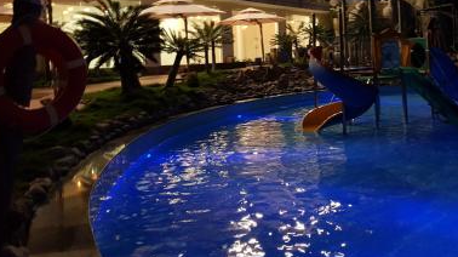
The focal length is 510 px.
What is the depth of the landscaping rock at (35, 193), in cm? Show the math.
Edges: (24, 195), (48, 195)
True size ≈ 19.6 cm
Size in the image = 48 - 24 = 24 px
Depth = focal length × true size / size in the image = 510 × 19.6 / 24 = 416.5 cm
